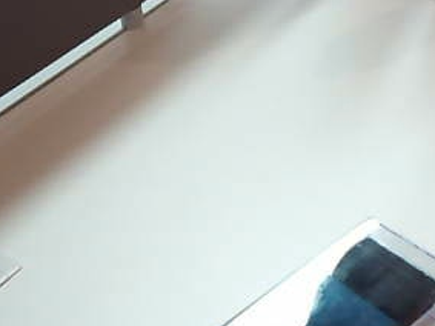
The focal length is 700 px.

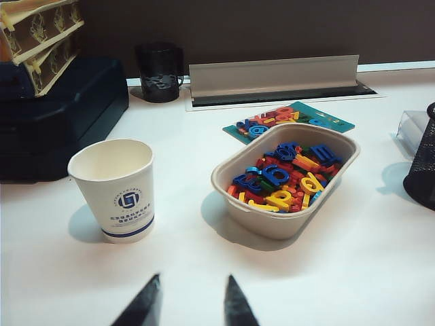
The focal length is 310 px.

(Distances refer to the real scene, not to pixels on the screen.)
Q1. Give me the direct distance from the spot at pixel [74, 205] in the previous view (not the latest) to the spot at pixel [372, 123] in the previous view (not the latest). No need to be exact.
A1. 10 inches

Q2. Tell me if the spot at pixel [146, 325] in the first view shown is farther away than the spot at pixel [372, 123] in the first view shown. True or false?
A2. false

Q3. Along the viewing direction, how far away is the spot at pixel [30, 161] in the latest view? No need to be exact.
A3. 15 inches

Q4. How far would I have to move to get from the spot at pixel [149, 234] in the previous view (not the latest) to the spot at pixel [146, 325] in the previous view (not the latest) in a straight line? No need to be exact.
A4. 3 inches

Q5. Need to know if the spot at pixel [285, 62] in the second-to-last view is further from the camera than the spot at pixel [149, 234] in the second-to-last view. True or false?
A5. true

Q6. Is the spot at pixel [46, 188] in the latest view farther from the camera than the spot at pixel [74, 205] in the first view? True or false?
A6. false

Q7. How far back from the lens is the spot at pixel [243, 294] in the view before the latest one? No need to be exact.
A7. 17 inches

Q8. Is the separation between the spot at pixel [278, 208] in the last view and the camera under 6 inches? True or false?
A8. false

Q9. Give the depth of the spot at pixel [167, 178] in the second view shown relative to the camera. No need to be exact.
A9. 16 inches

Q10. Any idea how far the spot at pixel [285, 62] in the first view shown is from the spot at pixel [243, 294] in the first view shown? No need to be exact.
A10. 11 inches

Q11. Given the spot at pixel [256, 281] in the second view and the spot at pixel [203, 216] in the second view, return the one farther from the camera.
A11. the spot at pixel [203, 216] in the second view

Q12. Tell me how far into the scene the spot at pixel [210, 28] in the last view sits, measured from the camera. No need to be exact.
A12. 25 inches

